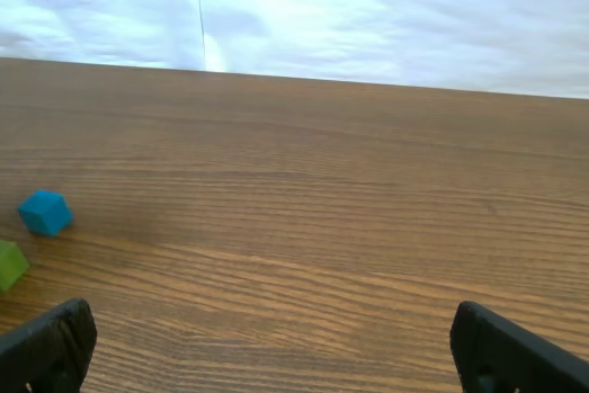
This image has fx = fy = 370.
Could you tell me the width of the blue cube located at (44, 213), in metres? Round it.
Just about 0.04 m.
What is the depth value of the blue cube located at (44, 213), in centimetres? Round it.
Roughly 30 cm.
